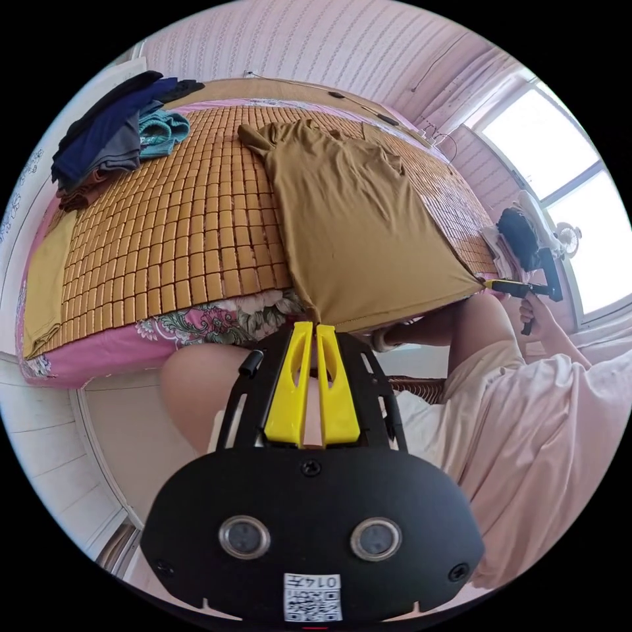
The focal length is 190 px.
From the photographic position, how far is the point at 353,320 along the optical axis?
12.73 inches

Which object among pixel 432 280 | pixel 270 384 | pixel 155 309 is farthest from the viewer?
pixel 432 280

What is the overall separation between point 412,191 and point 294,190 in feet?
1.422

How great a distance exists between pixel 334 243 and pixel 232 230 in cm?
18.8

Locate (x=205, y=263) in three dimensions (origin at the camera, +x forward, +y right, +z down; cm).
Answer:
(25.4, -18.4, -9.4)

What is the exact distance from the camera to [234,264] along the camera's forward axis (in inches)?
10.61

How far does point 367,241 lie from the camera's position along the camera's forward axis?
0.364m

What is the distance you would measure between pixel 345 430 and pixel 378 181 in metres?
0.622

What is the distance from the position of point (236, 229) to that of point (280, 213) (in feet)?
0.294

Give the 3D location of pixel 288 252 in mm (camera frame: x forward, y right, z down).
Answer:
(296, -54, -116)

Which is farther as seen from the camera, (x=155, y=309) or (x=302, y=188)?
(x=302, y=188)

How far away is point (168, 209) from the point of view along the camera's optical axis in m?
0.246

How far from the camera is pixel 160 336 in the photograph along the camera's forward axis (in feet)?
0.732

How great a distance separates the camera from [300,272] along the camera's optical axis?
0.301 meters

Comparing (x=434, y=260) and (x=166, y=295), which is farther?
(x=434, y=260)

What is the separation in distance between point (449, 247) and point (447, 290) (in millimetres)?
174

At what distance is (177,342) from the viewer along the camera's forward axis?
0.239m

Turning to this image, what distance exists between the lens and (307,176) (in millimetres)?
358

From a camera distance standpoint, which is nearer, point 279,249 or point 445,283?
point 279,249

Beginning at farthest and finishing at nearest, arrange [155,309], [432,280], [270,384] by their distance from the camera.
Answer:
[432,280]
[155,309]
[270,384]

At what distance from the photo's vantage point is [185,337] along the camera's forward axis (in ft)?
0.795

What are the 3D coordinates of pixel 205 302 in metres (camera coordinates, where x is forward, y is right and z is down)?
(0.245, -0.170, -0.029)

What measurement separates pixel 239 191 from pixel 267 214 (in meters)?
0.086
